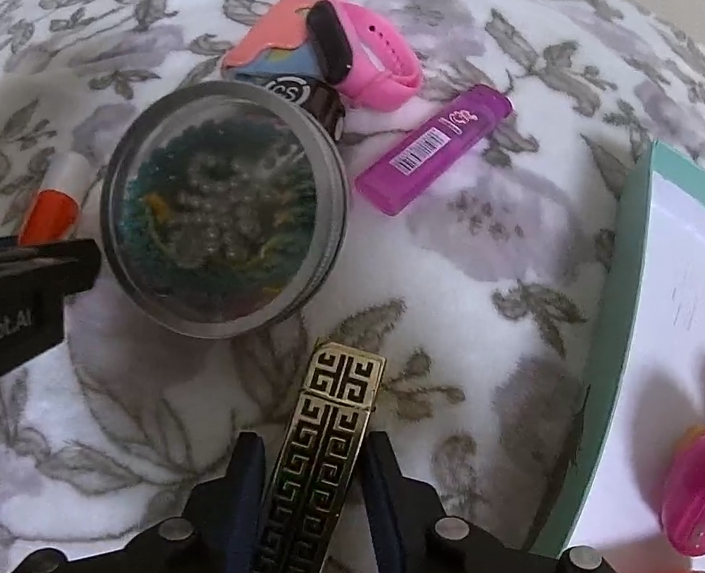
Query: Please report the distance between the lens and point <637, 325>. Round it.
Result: around 0.14 m
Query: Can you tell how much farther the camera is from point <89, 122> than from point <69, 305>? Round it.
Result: around 0.04 m
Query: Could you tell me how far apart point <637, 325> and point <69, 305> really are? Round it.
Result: around 0.21 m
